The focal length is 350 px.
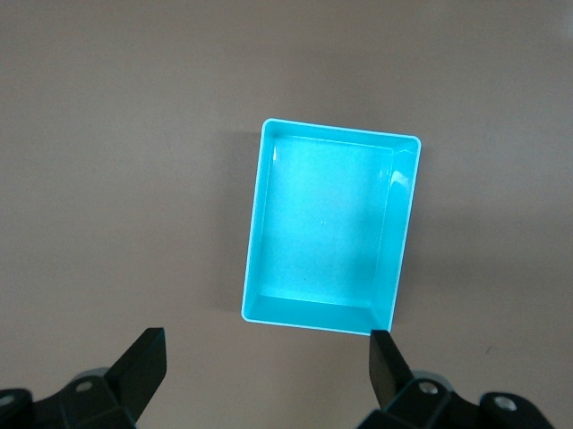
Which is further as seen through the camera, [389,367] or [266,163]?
[266,163]

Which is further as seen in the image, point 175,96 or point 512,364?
point 512,364

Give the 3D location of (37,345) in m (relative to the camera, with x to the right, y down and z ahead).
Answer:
(-0.490, 0.247, 0.668)

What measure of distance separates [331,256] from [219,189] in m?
0.24

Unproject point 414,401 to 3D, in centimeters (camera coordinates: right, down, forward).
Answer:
(3.6, 5.4, 10.1)

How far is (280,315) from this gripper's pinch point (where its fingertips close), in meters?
0.43

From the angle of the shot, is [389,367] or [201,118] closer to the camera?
[389,367]

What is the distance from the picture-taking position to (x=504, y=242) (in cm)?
64.0

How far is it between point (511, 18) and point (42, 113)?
843mm

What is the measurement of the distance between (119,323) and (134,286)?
8.2 centimetres

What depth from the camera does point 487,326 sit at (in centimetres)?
66.0

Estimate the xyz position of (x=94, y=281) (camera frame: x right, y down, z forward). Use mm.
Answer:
(-369, 121, 653)

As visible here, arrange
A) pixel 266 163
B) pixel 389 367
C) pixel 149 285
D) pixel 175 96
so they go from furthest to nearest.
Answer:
pixel 149 285 → pixel 175 96 → pixel 266 163 → pixel 389 367

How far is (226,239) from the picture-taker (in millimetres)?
642

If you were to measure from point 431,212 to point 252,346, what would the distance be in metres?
0.42

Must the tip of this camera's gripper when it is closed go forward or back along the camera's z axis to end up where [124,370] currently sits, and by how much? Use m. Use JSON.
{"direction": "back", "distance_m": 0.046}

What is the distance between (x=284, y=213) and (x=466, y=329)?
1.363 ft

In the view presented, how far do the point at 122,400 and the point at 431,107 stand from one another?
639mm

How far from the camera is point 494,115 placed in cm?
61.4

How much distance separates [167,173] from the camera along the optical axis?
2.063ft

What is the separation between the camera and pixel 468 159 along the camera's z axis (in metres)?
0.62

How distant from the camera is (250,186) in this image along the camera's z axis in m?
0.63

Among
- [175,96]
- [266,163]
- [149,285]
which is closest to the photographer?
[266,163]

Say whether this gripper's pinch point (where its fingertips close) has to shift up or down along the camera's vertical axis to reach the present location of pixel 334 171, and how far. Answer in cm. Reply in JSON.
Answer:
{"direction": "up", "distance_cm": 14.7}

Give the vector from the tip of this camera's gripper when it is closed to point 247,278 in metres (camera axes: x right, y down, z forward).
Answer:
(-0.056, 0.033, 0.386)

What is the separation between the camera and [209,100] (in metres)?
0.61

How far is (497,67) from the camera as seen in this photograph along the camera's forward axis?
23.81 inches
